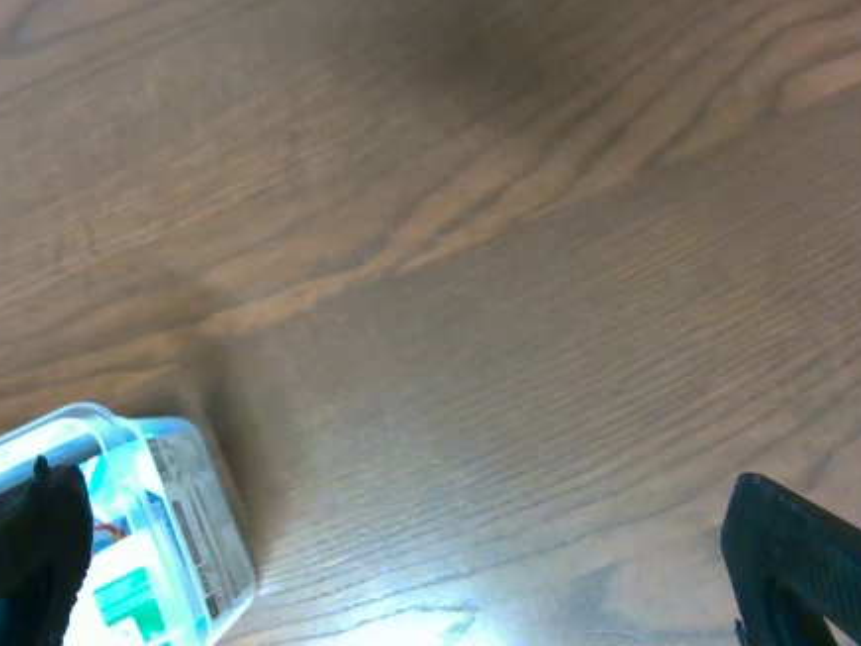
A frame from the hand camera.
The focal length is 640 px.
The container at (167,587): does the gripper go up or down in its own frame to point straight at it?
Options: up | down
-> down
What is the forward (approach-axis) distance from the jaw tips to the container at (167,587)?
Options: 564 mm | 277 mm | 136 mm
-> 136 mm
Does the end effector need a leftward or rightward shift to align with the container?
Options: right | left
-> left
